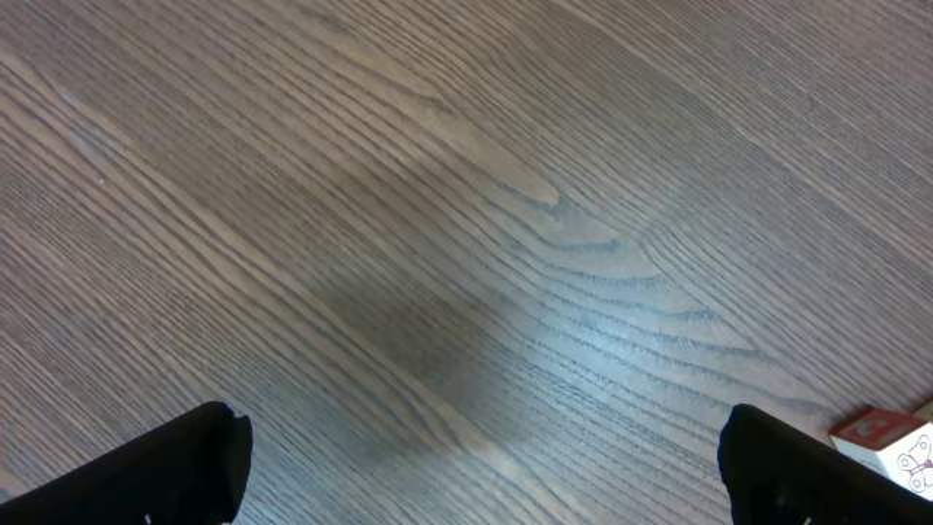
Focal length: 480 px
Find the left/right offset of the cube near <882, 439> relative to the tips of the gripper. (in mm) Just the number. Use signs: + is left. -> -198
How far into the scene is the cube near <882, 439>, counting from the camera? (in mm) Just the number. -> 224
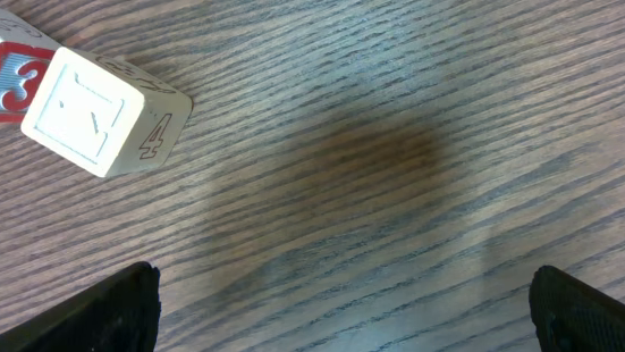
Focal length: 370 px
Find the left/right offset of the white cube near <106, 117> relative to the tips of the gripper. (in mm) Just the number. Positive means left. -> +74
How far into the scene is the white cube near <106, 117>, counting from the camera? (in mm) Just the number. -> 109
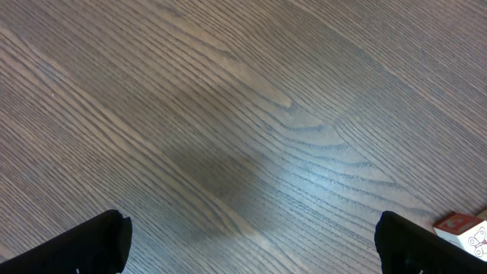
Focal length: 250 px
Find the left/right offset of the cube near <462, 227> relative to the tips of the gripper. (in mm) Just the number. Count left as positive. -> -200
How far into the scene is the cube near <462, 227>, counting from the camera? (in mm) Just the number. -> 224
